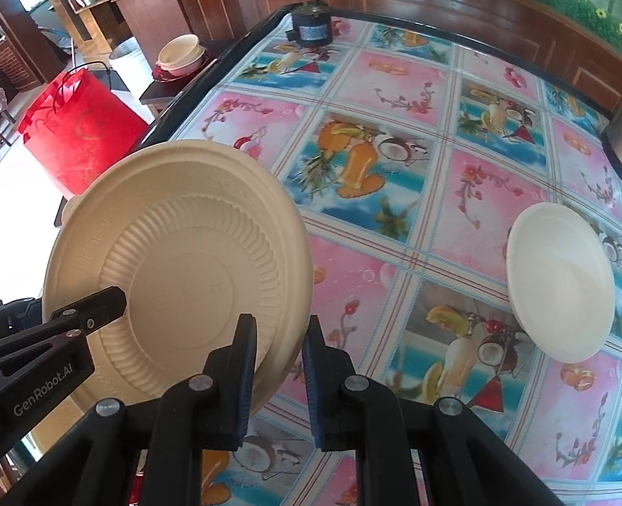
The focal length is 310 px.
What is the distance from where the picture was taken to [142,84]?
4.579ft

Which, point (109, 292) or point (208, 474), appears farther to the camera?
point (208, 474)

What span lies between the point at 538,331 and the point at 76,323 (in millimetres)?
273

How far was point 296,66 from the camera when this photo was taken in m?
0.361

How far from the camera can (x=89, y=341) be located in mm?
136

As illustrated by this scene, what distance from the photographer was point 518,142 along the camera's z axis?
0.289 metres

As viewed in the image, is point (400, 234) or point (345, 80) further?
point (345, 80)

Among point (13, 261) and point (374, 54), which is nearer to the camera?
point (374, 54)

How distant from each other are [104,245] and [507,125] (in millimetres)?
420

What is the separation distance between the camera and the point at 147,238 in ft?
0.515

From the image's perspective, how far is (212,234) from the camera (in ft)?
0.514

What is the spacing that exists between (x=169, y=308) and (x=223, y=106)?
0.915 ft

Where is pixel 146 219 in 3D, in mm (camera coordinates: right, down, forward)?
(-91, -18, 154)

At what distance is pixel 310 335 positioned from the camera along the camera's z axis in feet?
0.347

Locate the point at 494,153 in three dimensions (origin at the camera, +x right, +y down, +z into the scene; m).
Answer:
(0.203, -0.105, 0.283)

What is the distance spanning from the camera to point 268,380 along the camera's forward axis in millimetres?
104

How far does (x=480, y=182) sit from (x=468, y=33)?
989 mm
